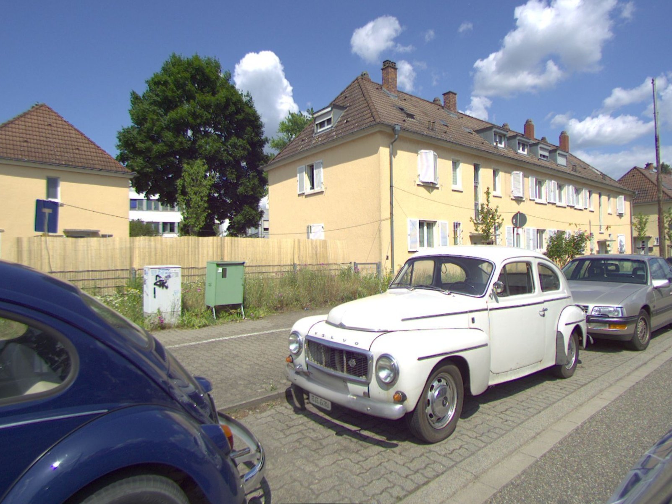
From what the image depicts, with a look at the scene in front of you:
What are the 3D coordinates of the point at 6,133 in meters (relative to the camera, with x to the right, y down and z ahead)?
(-17.22, -5.94, 21.25)

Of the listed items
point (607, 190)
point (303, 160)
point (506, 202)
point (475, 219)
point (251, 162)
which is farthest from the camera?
point (607, 190)

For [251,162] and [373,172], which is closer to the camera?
[373,172]

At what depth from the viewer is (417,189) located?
58.6 ft

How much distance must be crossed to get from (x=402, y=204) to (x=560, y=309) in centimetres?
1276

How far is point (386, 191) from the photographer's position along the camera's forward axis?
54.7ft

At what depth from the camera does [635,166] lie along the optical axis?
4566 cm

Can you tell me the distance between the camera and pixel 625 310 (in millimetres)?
6162

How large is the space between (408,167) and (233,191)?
1369 centimetres

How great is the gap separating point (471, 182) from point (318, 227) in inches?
305

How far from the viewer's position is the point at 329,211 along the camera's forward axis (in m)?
19.1

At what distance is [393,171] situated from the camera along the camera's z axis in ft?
55.5

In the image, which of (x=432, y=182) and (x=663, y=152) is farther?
(x=663, y=152)

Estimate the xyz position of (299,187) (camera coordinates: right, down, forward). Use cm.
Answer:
(-181, -309, 2082)

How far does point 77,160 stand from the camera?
74.7 feet

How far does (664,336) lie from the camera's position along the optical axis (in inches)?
290

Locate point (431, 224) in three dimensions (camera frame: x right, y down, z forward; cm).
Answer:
(433, -117, 1897)

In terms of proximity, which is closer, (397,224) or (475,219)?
(397,224)

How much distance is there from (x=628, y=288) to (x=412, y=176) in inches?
464

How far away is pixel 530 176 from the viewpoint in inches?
945

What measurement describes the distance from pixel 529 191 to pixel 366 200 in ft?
39.2

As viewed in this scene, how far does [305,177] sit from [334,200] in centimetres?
255

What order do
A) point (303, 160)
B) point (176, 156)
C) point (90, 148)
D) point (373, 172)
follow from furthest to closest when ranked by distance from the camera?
1. point (176, 156)
2. point (90, 148)
3. point (303, 160)
4. point (373, 172)
